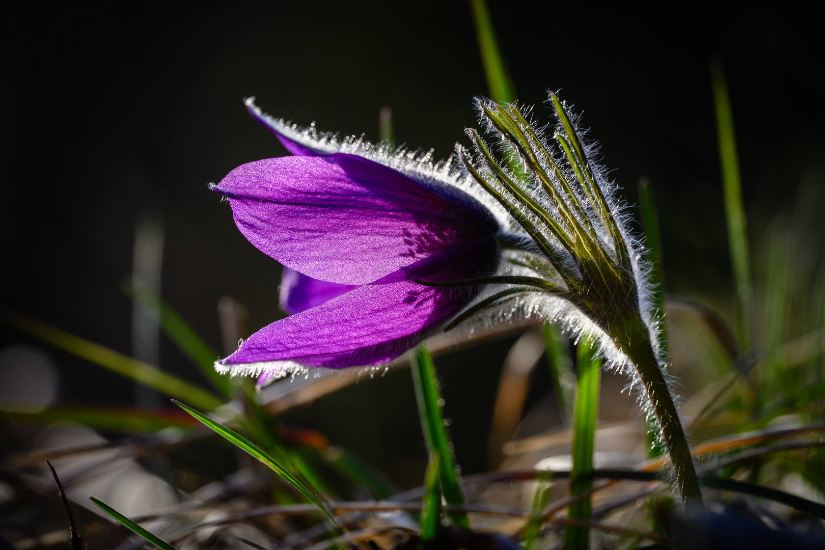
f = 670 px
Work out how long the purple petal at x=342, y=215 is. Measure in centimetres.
3.5 cm
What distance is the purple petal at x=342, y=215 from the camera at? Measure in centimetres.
8.3 cm
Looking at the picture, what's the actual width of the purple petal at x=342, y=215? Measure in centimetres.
1.6 cm
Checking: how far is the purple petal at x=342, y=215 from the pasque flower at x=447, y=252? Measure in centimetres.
1.4 cm
